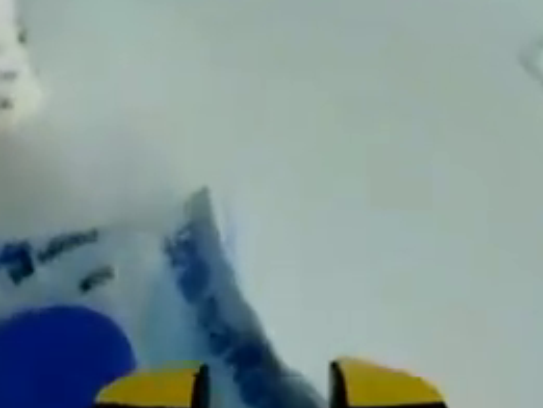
1. Estimate the distance between the camera and the spot at pixel (273, 396).
117 mm.
2. Say the depth of the spot at pixel (404, 192).
179 mm.
3. I want to know how far the spot at pixel (42, 288) is from the camera.
148 mm.
4. Find the distance between the spot at pixel (363, 286) and the spot at pixel (223, 257).
55 mm.
5. Out of the spot at pixel (363, 286) and the spot at pixel (223, 257), which one is the farther away?
The spot at pixel (363, 286).
6. Can you tell how far the spot at pixel (352, 309) is from the camera?
155 mm.
7. Estimate the camera's range to the spot at pixel (90, 323).
139 mm.
8. Next, the distance between the spot at pixel (42, 288) and the spot at pixel (273, 396).
94 mm.
